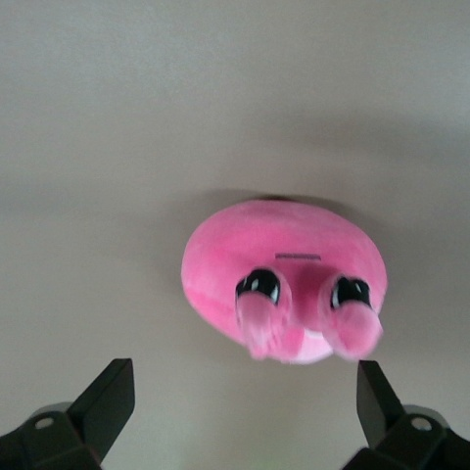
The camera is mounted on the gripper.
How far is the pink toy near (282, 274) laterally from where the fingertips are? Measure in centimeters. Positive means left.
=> -2.0
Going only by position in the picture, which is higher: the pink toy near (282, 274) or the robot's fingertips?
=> the pink toy near (282, 274)
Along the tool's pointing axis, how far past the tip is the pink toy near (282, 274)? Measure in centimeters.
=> 11.2
